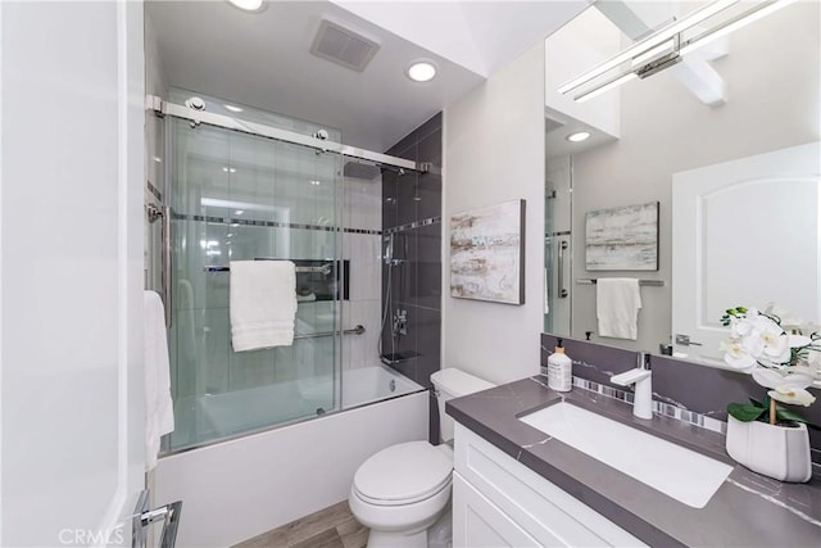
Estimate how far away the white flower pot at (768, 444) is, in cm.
72.8
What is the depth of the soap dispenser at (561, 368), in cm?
125.1
